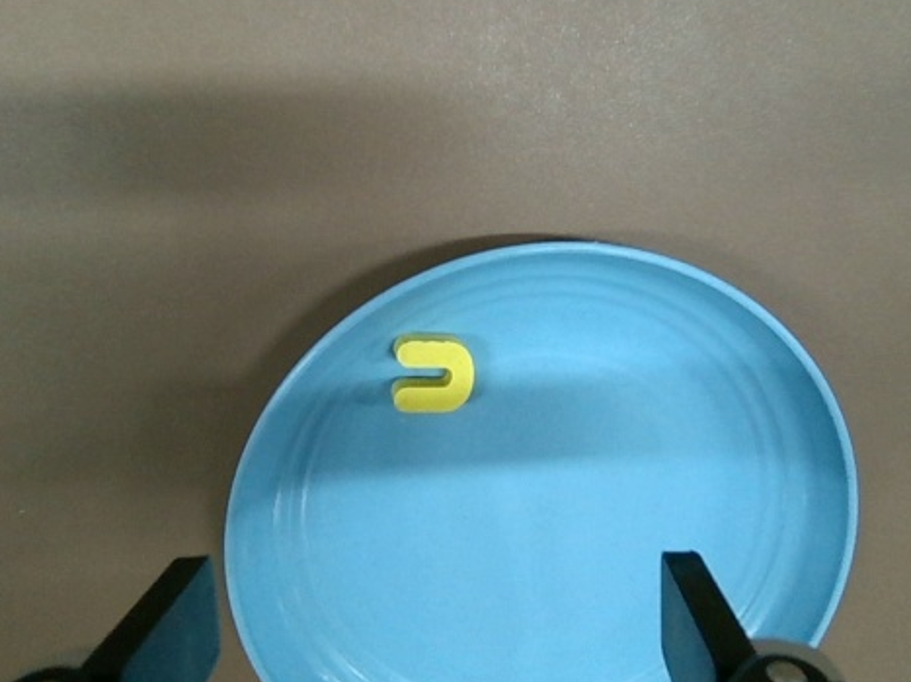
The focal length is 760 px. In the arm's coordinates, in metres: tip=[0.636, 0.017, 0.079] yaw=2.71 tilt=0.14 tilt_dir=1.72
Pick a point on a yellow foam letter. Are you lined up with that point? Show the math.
Yellow foam letter: pixel (461, 375)
Going straight down, the gripper lands at: (433, 422)
Offset right in the image ≈ 0.009 m
Offset up in the image ≈ 0.017 m
Image right, in the arm's axes = (cos(yaw), sin(yaw)) = (cos(2.71), sin(2.71)) = (-0.908, 0.418)
Image up, in the arm's axes = (-sin(yaw), cos(yaw)) = (-0.418, -0.908)
Move = offset right * image right + offset up * image up = 0.009 * (-0.908, 0.418) + 0.017 * (-0.418, -0.908) = (-0.015, -0.012) m
Goal = tip + move = (0.636, 0.017) + (-0.015, -0.012) = (0.621, 0.005) m
Length of the move = sqrt((-0.015)^2 + (-0.012)^2) = 0.019 m
Lined up (within 0.02 m)? 0.019 < 0.02, so yes
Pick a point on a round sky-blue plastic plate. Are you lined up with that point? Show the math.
Round sky-blue plastic plate: pixel (642, 482)
Going straight down, the gripper lands at: (433, 422)
Offset right in the image ≈ 0.069 m
Offset up in the image ≈ -0.025 m
Image right, in the arm's axes = (cos(yaw), sin(yaw)) = (cos(2.71), sin(2.71)) = (-0.908, 0.418)
Image up, in the arm's axes = (-sin(yaw), cos(yaw)) = (-0.418, -0.908)
Move = offset right * image right + offset up * image up = 0.069 * (-0.908, 0.418) + (-0.025) * (-0.418, -0.908) = (-0.052, 0.052) m
Goal = tip + move = (0.636, 0.017) + (-0.052, 0.052) = (0.584, 0.069) m
Length of the move = sqrt((-0.052)^2 + 0.052^2) = 0.074 m
Lined up (within 0.02 m)? 0.074 >= 0.02, so no
